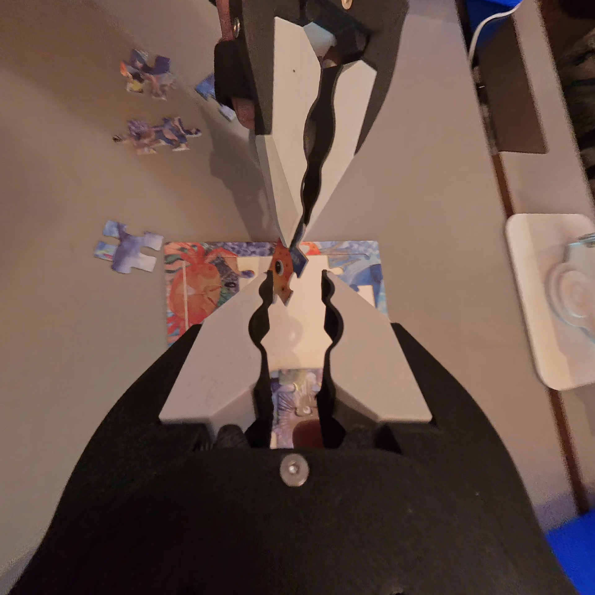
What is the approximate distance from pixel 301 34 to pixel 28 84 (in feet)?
0.87

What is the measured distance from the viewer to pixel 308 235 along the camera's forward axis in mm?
260

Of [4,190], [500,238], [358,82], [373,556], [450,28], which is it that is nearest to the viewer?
[373,556]

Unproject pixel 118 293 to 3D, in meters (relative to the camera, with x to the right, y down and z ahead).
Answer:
(-0.152, -0.004, 0.211)

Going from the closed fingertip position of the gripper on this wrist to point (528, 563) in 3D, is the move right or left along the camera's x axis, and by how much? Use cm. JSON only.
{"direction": "right", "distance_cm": 3.7}

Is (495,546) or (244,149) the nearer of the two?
(495,546)

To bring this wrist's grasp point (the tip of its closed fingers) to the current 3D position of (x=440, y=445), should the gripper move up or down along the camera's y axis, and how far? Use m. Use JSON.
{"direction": "down", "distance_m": 0.049}

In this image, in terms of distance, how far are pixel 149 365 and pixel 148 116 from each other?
0.23 metres

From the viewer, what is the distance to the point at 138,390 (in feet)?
0.23

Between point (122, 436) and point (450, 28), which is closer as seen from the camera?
point (122, 436)

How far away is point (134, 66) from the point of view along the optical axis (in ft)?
0.79

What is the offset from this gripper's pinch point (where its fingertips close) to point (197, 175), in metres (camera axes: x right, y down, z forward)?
(-0.097, -0.102, 0.088)

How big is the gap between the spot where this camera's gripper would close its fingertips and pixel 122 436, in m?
0.11

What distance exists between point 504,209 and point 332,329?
37.0 centimetres

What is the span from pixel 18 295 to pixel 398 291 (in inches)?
13.31

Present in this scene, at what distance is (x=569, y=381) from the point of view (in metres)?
0.31

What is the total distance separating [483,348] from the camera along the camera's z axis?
291 mm

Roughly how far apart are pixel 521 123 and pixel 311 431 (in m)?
0.51

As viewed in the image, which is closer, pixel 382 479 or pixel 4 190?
pixel 382 479

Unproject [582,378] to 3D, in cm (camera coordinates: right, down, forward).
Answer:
(36.0, 10.2, 31.5)

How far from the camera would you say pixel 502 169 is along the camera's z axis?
34.2 cm

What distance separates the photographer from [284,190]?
0.14m

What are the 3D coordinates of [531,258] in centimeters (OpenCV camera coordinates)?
(30.5, -5.0, 32.5)

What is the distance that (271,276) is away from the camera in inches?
5.30

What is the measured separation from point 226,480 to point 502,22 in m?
0.66

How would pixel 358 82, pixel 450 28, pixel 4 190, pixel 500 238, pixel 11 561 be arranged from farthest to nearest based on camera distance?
pixel 450 28 > pixel 500 238 > pixel 4 190 > pixel 11 561 > pixel 358 82

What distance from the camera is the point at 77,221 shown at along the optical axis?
0.692 feet
